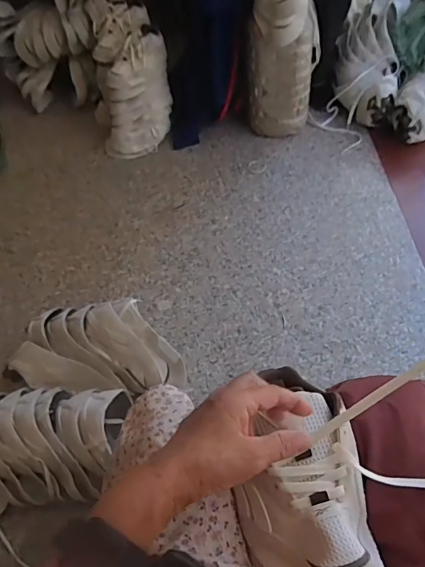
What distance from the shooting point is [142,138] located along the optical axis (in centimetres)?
147.5

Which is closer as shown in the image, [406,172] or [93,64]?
[406,172]

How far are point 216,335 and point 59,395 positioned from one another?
1.173ft

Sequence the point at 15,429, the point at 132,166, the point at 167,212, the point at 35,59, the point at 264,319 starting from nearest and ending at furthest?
the point at 15,429, the point at 264,319, the point at 167,212, the point at 132,166, the point at 35,59

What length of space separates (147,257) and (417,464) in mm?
905

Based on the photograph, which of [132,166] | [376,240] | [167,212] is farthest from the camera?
[132,166]

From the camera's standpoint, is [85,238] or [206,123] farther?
[206,123]

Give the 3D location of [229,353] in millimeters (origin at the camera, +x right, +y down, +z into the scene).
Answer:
(37, 157, 985)

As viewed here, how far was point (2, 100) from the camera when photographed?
1718mm

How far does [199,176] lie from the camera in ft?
4.591

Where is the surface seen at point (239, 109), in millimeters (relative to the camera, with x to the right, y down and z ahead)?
(88, -536, 1548)

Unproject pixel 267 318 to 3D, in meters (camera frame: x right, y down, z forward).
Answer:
(0.127, 0.084, 1.042)

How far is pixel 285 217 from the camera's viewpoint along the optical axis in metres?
1.255

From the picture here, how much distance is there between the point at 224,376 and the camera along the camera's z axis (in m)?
0.953

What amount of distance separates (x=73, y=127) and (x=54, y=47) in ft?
0.807

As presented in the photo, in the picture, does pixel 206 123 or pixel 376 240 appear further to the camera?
pixel 206 123

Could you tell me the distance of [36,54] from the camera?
1.592m

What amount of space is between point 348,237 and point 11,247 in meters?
0.873

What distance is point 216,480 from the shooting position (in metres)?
0.294

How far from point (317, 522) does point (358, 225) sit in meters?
0.990

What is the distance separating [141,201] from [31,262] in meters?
0.344

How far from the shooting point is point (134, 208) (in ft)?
4.345

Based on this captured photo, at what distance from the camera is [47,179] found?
56.20 inches
